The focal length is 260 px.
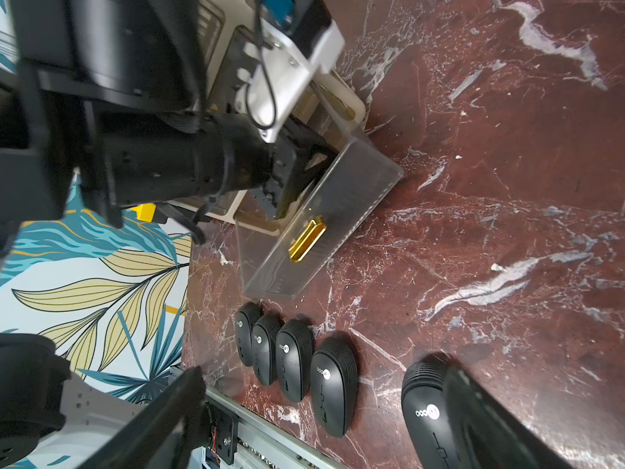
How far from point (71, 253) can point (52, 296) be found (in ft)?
0.321

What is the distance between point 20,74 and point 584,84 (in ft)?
1.106

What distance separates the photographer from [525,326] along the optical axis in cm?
19.7

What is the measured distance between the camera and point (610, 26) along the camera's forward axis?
0.179m

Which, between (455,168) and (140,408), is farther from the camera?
(140,408)

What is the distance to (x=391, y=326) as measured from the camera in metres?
0.279

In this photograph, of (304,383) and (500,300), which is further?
(304,383)

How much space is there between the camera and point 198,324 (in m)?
0.668

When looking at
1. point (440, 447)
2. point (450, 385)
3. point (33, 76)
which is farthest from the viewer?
point (440, 447)

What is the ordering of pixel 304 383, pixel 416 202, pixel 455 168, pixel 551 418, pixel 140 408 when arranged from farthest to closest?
1. pixel 140 408
2. pixel 304 383
3. pixel 416 202
4. pixel 455 168
5. pixel 551 418

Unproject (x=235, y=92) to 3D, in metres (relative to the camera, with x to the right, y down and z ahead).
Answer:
(-0.070, -0.122, 0.242)

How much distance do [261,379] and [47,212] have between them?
354 millimetres

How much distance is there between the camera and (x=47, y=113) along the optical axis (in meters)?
0.125

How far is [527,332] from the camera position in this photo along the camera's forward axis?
0.195m

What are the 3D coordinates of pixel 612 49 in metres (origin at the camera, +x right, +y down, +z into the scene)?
(0.213, -0.122, 0.177)

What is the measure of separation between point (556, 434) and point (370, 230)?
0.705 ft

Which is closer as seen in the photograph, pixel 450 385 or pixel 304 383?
pixel 450 385

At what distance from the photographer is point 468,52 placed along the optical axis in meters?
0.251

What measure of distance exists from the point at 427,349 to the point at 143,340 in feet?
2.544

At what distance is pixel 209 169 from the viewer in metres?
0.182

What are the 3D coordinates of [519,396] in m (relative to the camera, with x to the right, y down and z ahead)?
(0.157, 0.113, 0.195)

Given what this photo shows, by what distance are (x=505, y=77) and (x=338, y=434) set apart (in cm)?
37.2

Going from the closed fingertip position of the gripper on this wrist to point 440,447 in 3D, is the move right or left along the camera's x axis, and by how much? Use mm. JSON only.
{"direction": "right", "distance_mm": 97}

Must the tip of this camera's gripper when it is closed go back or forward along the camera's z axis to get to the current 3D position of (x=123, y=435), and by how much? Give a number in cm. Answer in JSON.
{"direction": "back", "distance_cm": 2.8}

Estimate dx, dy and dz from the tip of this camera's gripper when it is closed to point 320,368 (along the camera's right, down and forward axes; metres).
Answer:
(0.006, 0.095, 0.210)

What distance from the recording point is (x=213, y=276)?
64.0 centimetres

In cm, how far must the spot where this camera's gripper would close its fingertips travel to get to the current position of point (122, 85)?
15.2
